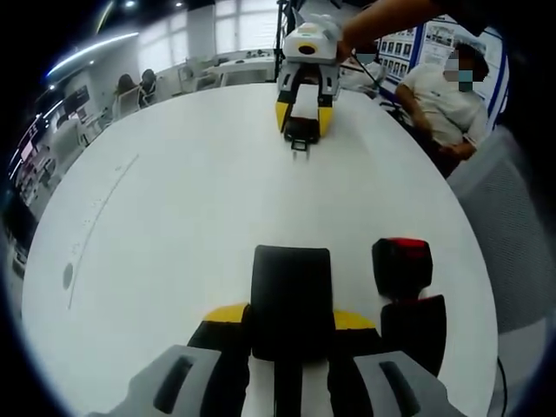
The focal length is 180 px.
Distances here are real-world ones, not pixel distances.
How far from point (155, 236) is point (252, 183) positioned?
0.405ft

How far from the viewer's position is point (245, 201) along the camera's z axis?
0.187m

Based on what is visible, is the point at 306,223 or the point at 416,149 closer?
the point at 306,223

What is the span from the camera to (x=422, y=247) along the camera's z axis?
12.5 cm

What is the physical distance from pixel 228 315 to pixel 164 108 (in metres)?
0.674

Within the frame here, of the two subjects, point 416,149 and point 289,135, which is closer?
point 289,135

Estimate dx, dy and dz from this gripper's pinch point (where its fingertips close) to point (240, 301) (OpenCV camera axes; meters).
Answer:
(-0.039, 0.000, 0.015)

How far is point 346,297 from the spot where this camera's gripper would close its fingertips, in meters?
0.048

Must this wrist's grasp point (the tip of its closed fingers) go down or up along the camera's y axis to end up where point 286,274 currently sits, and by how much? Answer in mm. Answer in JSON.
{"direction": "up", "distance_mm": 27}

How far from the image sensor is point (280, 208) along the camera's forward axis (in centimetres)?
18.4

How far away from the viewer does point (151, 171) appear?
0.220 metres

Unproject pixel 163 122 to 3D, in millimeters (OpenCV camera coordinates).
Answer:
(-308, -256, 337)

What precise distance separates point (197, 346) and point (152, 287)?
10.7 cm

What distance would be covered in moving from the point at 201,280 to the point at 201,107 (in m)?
0.459

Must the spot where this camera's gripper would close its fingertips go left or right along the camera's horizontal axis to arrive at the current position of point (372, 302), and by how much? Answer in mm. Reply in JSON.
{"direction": "right", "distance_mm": 68}

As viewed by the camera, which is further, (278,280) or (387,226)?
(387,226)

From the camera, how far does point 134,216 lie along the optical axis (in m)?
0.170

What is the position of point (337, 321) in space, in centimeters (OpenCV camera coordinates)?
(2.8, 5.3, 8.9)

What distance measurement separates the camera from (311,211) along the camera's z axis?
0.600ft

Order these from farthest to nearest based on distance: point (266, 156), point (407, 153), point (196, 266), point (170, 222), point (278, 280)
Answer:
point (407, 153) > point (266, 156) > point (170, 222) > point (196, 266) > point (278, 280)

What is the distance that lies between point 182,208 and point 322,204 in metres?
0.153

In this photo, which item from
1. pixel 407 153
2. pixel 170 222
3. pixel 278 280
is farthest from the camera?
pixel 407 153

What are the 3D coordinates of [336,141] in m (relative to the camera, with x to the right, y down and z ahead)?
(0.082, -0.136, 0.272)

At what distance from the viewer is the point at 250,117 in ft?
1.040

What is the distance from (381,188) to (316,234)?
118 mm

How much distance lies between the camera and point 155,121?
13.95 inches

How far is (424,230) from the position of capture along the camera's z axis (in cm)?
17.6
